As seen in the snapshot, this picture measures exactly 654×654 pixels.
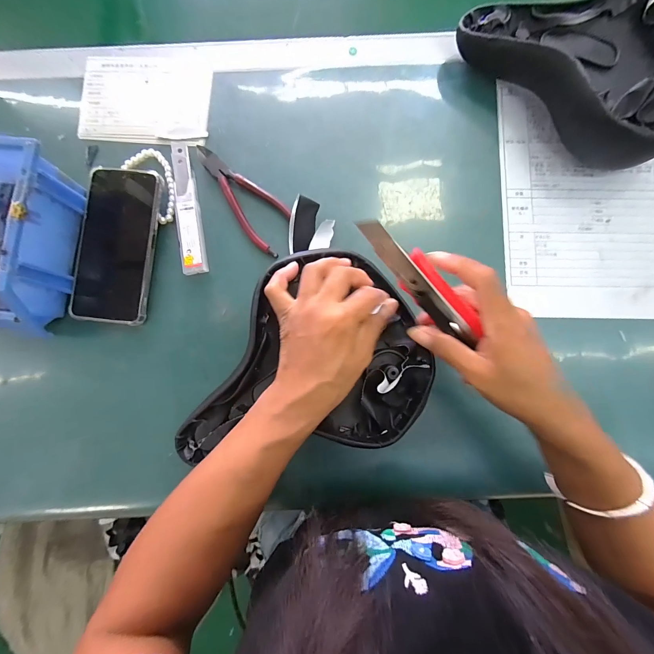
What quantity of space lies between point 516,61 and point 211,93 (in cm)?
34.3

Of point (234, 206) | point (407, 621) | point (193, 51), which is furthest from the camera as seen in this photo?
point (193, 51)

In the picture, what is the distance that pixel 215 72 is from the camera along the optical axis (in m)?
0.362

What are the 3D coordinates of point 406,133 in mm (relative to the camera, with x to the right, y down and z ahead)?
(93, -229, 357)

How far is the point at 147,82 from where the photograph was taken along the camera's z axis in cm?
35.7

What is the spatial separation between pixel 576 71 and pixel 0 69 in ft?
2.162

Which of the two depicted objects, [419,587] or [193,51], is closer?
[419,587]

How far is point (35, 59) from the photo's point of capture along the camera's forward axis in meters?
0.373

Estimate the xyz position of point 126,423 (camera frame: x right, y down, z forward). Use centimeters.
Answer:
(-24.5, 11.7, 36.9)

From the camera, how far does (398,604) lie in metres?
0.152

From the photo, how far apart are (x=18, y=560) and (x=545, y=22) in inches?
50.10

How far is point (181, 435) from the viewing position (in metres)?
0.285

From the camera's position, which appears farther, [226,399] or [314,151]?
[314,151]

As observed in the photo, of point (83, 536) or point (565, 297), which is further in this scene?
point (83, 536)

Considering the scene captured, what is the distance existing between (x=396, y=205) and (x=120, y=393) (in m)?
0.396

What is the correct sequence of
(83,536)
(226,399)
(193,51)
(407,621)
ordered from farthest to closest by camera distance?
(83,536) → (193,51) → (226,399) → (407,621)

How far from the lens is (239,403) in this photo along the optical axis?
288 millimetres

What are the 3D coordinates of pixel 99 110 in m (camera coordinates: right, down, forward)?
(-0.272, -0.259, 0.357)

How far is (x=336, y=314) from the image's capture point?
22.1cm

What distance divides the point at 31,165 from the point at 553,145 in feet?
1.779

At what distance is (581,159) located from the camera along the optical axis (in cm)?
34.8

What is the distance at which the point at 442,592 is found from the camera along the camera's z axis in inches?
6.25

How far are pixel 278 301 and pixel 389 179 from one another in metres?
0.214
